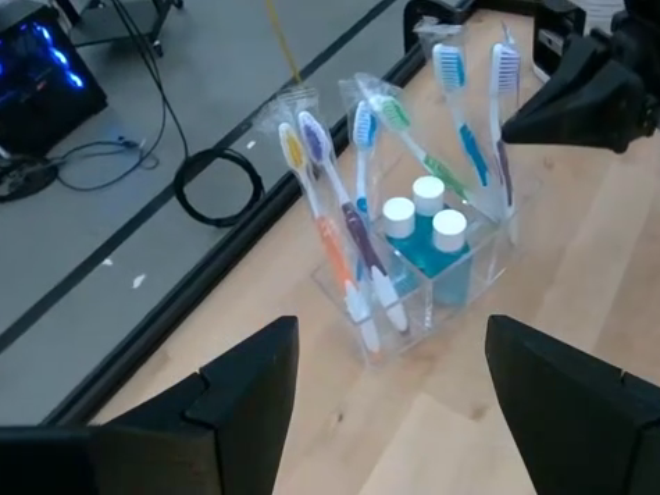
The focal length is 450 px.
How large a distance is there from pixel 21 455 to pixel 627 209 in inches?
18.05

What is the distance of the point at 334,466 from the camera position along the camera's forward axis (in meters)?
0.306

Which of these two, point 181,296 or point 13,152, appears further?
point 13,152

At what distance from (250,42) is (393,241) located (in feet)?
7.921

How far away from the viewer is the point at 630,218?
38.2 centimetres

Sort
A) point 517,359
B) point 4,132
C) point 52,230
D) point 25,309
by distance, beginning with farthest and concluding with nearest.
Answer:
point 4,132
point 52,230
point 25,309
point 517,359

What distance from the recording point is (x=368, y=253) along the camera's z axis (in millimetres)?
310

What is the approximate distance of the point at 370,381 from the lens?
13.28 inches

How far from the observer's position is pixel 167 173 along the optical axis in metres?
1.879

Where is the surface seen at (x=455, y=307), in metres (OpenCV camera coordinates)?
(0.101, 0.049, 0.357)

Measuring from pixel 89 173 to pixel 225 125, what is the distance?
2.024ft

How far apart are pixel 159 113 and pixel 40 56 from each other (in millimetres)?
521

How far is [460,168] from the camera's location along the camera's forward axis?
45.3 centimetres

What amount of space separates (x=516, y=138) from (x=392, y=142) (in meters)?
0.212

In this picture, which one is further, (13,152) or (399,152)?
(13,152)

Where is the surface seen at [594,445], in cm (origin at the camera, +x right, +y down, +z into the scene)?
(3.9, 2.9, 6.4)

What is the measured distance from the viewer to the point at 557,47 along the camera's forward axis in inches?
13.46

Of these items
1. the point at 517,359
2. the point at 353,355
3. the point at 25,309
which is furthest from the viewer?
the point at 25,309

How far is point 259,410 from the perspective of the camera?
76 millimetres

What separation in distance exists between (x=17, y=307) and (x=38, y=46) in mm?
1166

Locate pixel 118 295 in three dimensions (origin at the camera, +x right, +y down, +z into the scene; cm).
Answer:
(-70.7, 16.1, 153.2)

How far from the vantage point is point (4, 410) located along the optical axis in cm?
134.6
